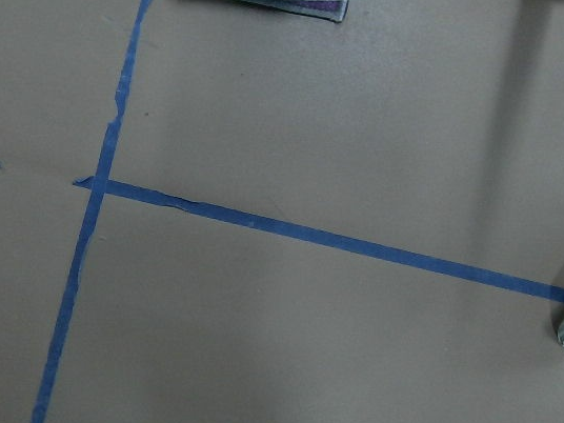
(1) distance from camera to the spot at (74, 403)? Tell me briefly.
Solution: It's roughly 0.339m from the lens.
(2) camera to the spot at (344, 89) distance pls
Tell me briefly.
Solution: About 0.351m from the camera.
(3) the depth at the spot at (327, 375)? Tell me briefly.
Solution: About 0.343m.
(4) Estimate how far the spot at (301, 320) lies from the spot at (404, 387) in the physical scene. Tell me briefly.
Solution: Roughly 0.086m.
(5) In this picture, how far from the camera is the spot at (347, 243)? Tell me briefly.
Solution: Roughly 0.347m from the viewpoint.
